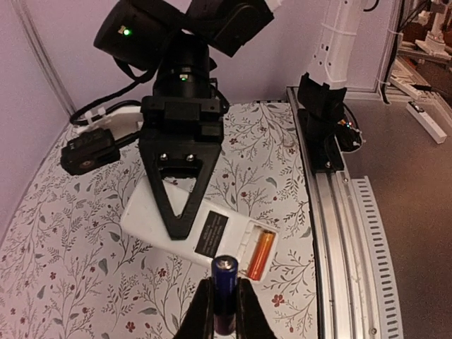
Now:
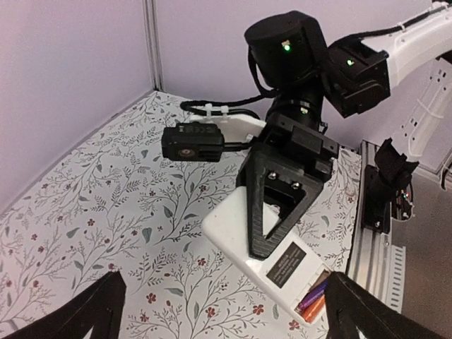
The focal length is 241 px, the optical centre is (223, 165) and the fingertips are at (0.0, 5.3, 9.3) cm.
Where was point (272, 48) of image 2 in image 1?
[115, 40]
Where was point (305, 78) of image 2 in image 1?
[164, 45]
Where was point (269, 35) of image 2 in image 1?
[105, 31]
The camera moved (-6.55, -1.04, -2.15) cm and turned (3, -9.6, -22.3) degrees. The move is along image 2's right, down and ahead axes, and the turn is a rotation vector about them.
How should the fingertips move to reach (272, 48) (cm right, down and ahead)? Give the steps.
Same point in image 1: (115, 40)
Lens distortion: too large to triangulate
Depth: about 19.2 cm
Right of the camera: about 4.2 cm
Down from the camera: about -10.3 cm
Offset = (right, down, depth) - fingertips = (4.2, -10.3, 19.2) - (0.0, 5.3, 9.3) = (4.2, -15.6, 9.9) cm
Would closing now pinch that exact spot? no
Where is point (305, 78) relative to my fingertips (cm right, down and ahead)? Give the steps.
Same point in image 1: (164, 45)
Lens distortion: too large to triangulate
Depth: about 21.3 cm
Right of the camera: about 7.9 cm
Down from the camera: about -8.5 cm
Offset = (right, down, depth) - fingertips = (7.9, -8.5, 21.3) - (0.0, 5.3, 9.3) = (7.9, -13.8, 12.0) cm
Would closing now pinch that exact spot? no
